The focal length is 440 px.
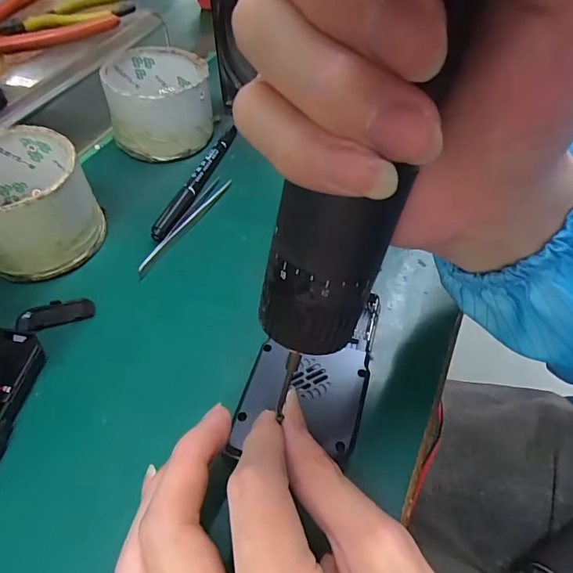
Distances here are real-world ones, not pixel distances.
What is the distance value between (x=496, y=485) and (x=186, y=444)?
285 mm

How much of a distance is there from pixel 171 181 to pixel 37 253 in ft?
0.37

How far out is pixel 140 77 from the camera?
0.37 metres

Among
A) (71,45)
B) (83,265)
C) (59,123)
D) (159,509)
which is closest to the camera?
(159,509)

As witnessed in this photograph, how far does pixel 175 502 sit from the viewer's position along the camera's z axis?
0.14 m

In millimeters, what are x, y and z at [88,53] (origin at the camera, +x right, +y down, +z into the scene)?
(-157, -184, 347)

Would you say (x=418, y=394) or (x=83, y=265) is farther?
(x=83, y=265)

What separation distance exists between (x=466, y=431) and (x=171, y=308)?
0.26 metres

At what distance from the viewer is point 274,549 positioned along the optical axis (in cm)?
12.1

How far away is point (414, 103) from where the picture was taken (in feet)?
0.30

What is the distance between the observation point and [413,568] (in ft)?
0.46

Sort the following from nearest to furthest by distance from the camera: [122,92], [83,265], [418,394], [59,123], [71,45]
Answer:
[418,394], [83,265], [122,92], [71,45], [59,123]

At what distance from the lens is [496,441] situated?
0.35 metres

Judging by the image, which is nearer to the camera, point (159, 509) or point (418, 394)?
point (159, 509)

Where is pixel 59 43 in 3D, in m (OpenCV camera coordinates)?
(-0.182, -0.195, 0.352)

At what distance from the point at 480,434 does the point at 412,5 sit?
35.3 centimetres

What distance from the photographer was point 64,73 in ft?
1.11

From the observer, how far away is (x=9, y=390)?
8.80 inches

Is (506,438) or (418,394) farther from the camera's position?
(506,438)

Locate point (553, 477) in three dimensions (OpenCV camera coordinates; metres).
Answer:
(0.206, 0.147, 0.337)

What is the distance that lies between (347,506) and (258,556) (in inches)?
1.78

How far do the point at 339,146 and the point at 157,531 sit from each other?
0.12 meters

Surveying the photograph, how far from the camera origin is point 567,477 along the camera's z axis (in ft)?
1.11
